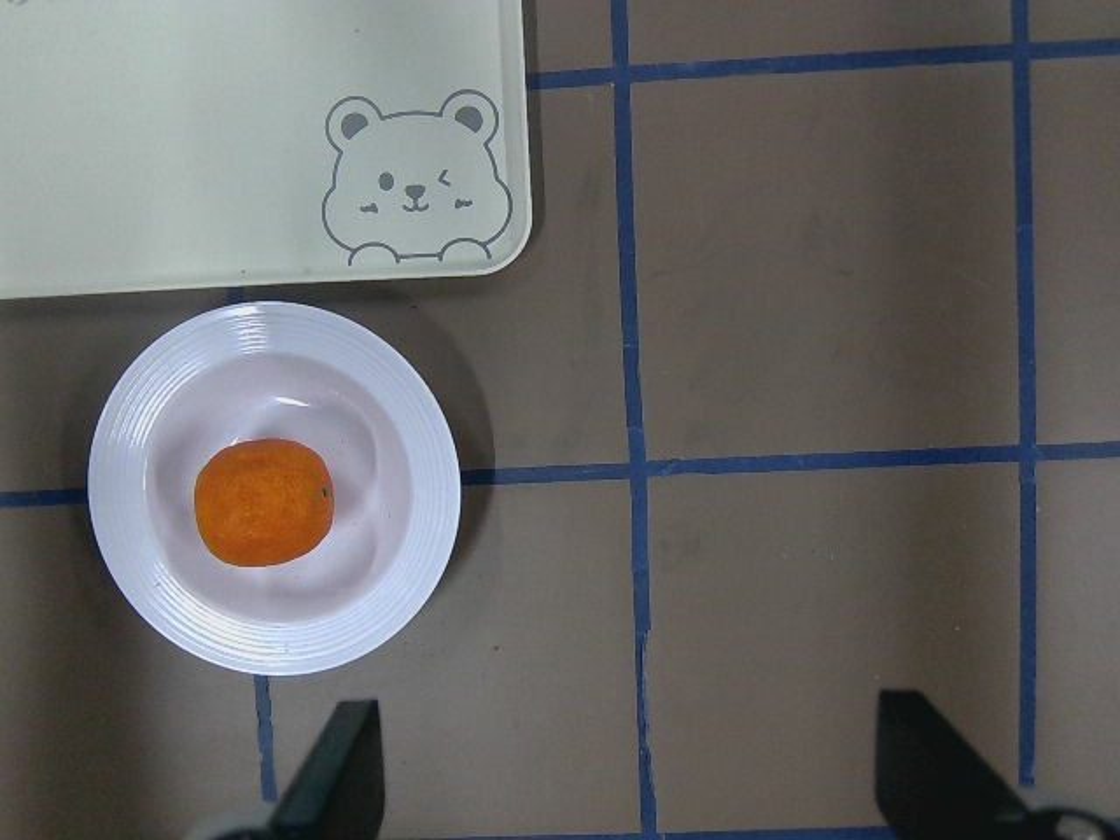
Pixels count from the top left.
Measured across, the white round plate near x=251, y=371 comes to 22.0 centimetres.
Measured across, the orange near x=263, y=490 comes to 7.3 centimetres.
The Euclidean distance from the white round plate near x=251, y=371 to the orange near x=263, y=490 measures 8.4 centimetres.
The camera is separated from the orange near x=263, y=490 by 43.9 centimetres.
